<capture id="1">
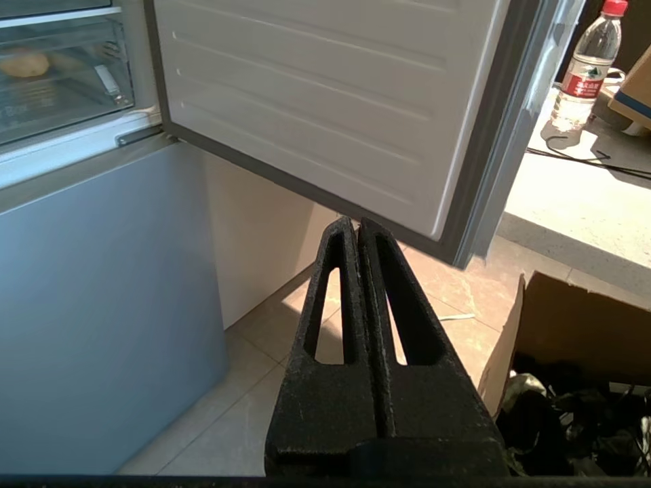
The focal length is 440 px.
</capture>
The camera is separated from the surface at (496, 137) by 399 millimeters.
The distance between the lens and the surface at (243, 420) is 1137 millimeters.
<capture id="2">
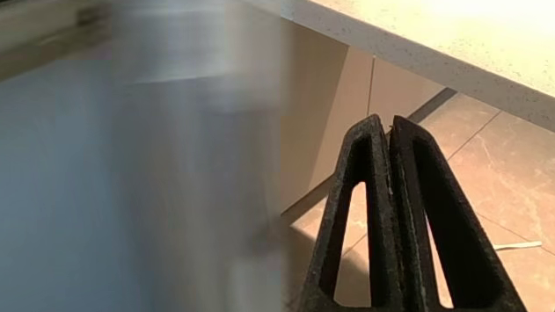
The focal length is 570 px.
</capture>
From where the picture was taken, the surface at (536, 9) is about 685 millimeters away.
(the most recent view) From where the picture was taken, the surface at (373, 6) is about 686 millimeters away.
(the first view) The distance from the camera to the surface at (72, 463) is 876 millimeters.
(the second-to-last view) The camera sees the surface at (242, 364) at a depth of 1260 millimeters.
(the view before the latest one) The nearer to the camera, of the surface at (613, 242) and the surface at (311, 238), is the surface at (613, 242).
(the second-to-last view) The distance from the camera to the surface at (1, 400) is 702 millimeters.
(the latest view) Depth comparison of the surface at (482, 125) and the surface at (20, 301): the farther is the surface at (482, 125).
